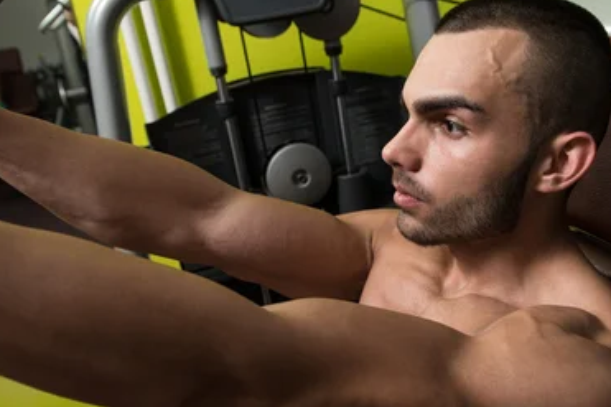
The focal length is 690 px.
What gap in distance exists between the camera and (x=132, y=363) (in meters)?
0.38

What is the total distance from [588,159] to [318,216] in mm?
350

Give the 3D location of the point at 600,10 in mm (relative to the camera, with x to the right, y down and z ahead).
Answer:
(439, -287, 1014)

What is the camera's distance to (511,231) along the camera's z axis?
742 mm

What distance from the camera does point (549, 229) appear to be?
76cm

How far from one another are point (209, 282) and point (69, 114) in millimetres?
1179

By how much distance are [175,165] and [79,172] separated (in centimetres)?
12

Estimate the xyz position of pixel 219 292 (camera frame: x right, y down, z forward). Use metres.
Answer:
(-0.05, 0.05, 0.42)

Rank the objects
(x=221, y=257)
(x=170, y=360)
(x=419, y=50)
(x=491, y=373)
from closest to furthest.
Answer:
(x=170, y=360) → (x=491, y=373) → (x=221, y=257) → (x=419, y=50)

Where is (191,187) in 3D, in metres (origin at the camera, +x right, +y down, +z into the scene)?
(-0.14, -0.02, 0.88)

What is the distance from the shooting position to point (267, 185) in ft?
4.04

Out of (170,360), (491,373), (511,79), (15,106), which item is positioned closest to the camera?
(170,360)

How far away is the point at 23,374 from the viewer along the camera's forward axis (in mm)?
375

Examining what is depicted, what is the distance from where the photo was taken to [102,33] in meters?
1.10

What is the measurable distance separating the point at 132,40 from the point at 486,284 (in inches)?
37.7

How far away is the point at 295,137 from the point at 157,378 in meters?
0.91

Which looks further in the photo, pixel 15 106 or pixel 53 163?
pixel 15 106

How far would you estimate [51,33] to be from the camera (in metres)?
1.47

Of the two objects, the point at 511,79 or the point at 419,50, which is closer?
the point at 511,79

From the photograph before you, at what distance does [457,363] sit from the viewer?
481 mm

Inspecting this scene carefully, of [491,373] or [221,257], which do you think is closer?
[491,373]

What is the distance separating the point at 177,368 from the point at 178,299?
0.04 metres

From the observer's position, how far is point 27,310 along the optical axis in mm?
361
